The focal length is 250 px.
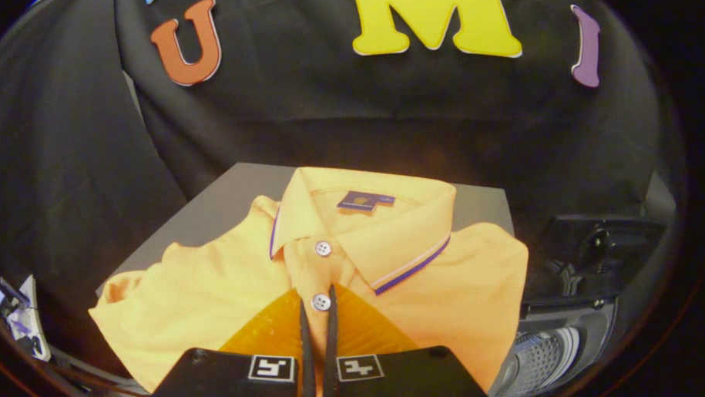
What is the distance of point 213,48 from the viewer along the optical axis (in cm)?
45.6

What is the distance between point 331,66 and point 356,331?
56.1cm

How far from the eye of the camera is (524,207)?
58.6 centimetres

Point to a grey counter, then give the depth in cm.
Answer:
(207, 214), 24.8 cm

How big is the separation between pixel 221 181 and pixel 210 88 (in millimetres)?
460

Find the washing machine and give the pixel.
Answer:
(554, 353)

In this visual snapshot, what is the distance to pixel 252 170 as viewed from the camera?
0.330 metres

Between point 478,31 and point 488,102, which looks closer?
point 478,31

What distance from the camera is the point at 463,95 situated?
1.513 ft

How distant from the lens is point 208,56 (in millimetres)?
476

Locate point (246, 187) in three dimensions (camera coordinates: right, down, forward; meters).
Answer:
(-0.133, -0.015, 0.294)

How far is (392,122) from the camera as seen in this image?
1.802 ft

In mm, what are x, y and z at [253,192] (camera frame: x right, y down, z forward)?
(-119, -8, 284)

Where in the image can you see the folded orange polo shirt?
[315,272]

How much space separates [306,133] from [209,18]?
47.7cm

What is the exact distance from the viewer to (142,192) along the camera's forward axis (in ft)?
2.116

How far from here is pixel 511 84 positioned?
406 mm

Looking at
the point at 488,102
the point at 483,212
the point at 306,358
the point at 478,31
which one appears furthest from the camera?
the point at 488,102

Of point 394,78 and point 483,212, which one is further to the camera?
point 394,78

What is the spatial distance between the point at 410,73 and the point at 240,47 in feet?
1.379
